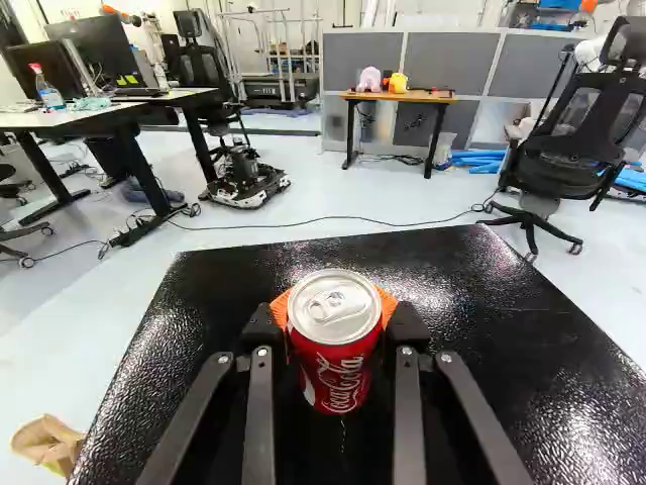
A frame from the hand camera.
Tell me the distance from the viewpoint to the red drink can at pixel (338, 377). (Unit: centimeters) Depth: 14.9 cm.
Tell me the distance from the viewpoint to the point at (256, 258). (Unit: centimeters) Depth: 32.4 cm.
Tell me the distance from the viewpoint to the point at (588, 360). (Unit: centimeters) Depth: 21.4 cm.
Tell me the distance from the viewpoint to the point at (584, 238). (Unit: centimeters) Depth: 168.4 cm.
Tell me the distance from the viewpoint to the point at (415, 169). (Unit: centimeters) Depth: 267.3 cm.
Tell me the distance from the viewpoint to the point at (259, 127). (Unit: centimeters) Depth: 395.3 cm.
